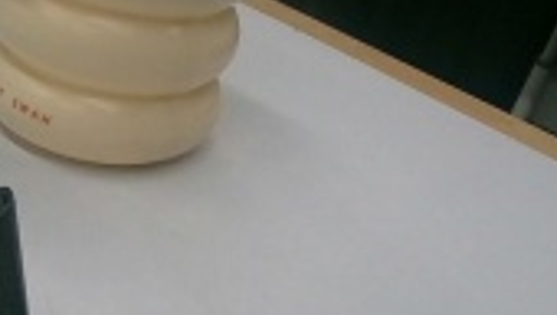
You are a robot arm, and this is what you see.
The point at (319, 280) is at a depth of 26.6 centimeters.
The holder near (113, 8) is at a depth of 25.2 centimeters.
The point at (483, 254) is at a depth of 31.5 centimeters.
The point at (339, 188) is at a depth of 32.9 centimeters.
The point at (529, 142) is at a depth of 49.4 centimeters.
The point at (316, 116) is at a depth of 39.0 centimeters.
